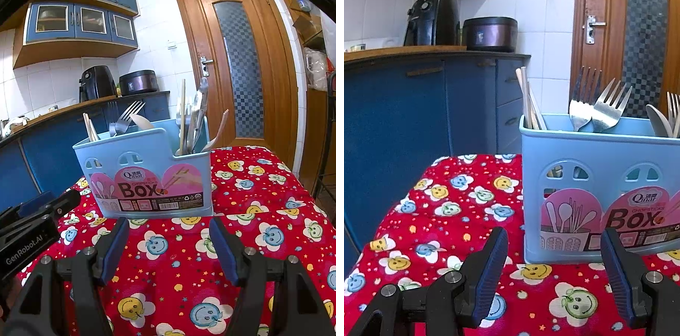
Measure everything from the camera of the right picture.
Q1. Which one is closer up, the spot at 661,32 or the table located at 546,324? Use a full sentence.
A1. For the spot at 661,32 versus the table located at 546,324, closer to the camera is the table located at 546,324.

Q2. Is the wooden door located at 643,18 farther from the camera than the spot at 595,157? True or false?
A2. true

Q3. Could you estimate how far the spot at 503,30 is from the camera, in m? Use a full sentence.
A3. Along the camera's viewing axis, the spot at 503,30 is 1.058 m out.

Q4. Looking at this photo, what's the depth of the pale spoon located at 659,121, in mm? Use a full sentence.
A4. From where the picture was taken, the pale spoon located at 659,121 is about 155 mm away.

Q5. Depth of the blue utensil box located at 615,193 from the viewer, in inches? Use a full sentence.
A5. The distance from the camera to the blue utensil box located at 615,193 is 6.6 in.

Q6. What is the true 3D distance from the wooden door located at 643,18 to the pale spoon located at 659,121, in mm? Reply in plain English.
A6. Straight-line distance, the wooden door located at 643,18 to the pale spoon located at 659,121: 1291 mm.

